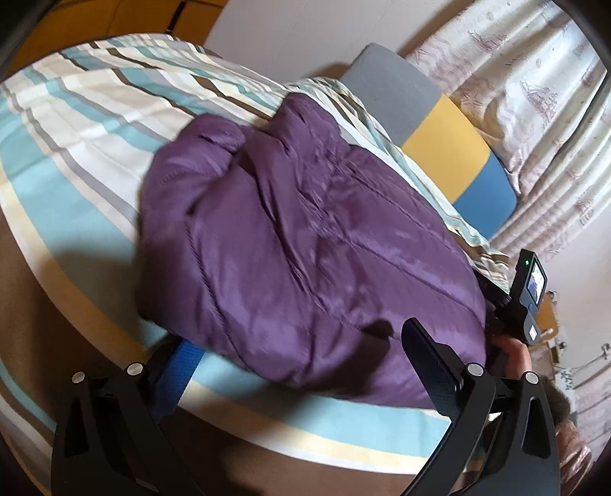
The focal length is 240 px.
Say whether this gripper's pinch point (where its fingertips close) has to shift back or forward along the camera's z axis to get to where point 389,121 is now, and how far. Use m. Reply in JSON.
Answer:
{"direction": "forward", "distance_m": 0.681}

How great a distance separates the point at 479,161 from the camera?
2.714 ft

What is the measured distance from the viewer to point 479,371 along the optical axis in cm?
6.0

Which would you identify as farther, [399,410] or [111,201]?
[399,410]

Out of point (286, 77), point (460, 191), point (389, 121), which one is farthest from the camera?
point (286, 77)

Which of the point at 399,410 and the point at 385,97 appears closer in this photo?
the point at 399,410

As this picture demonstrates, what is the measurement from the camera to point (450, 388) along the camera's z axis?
6.3 cm

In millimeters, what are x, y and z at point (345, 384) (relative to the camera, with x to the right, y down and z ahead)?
(19, 62, 101)

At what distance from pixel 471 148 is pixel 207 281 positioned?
1.187 m

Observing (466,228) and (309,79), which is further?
(466,228)

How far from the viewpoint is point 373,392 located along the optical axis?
0.106 metres

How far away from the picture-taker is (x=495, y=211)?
3.089ft

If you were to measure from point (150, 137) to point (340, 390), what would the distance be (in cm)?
23.5

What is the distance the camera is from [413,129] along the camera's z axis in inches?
31.97

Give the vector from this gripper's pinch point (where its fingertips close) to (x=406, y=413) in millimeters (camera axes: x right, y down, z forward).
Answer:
(81, 92, 15)

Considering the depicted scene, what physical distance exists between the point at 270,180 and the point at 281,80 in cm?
134.9

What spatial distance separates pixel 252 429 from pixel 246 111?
1.093ft

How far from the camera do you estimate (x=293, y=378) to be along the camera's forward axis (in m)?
0.095

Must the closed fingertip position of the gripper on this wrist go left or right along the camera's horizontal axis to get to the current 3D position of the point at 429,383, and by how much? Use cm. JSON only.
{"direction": "right", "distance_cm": 5.3}

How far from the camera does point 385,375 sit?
0.352ft

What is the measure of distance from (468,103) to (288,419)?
4.355 feet

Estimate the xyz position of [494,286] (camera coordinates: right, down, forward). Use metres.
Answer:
(0.262, 0.044, 0.248)

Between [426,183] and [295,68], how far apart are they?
93.2 centimetres

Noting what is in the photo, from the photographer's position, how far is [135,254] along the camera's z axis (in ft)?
0.344

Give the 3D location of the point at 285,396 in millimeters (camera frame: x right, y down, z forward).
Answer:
(-11, 76, 110)

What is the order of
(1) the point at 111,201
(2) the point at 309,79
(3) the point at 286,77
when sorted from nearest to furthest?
(1) the point at 111,201 → (2) the point at 309,79 → (3) the point at 286,77

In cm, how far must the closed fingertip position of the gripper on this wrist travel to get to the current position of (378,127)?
90.0
